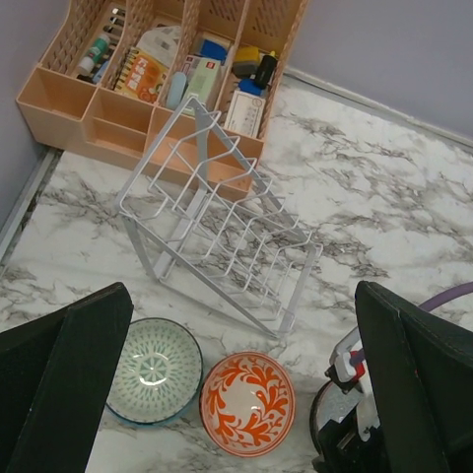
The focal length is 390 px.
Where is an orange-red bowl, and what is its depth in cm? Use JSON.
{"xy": [248, 396], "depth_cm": 49.2}
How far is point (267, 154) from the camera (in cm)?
66.4
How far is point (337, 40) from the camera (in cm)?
67.6
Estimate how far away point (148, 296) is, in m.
0.531
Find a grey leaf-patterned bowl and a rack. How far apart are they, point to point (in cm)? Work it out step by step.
Grey leaf-patterned bowl: at (158, 374), depth ~ 48.0 cm
Rack: at (265, 236), depth ~ 60.5 cm
Offset across the image ~ 22.1 cm
Depth offset = 60.5 - 48.0 = 12.5 cm
Distance = sqrt(offset across the image**2 + depth offset**2) = sqrt(22.1**2 + 12.5**2) = 25.4 cm
